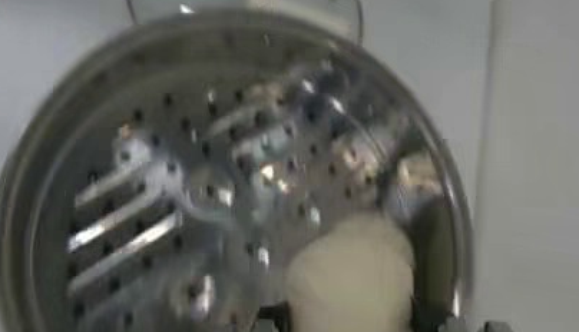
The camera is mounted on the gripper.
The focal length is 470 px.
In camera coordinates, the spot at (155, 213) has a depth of 0.338 m.
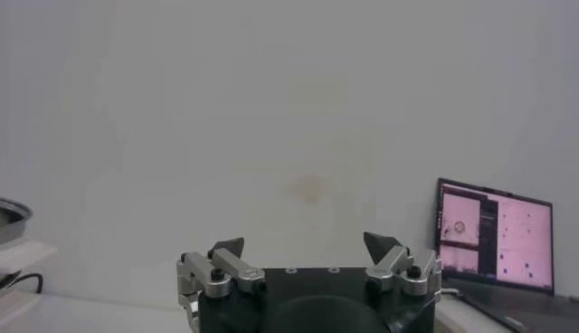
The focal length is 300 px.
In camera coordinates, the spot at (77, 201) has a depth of 0.625 m.
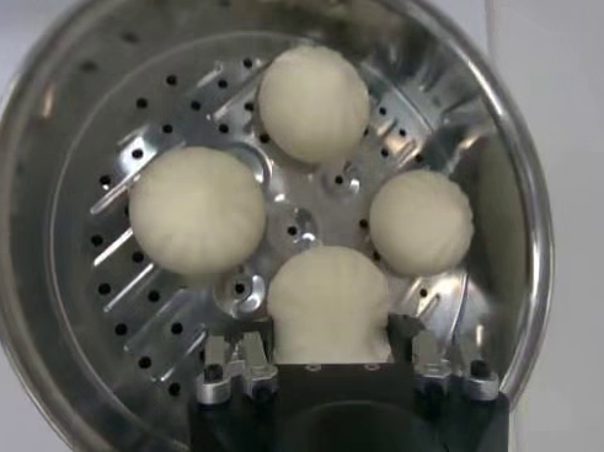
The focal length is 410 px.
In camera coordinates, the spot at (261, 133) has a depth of 0.278 m.
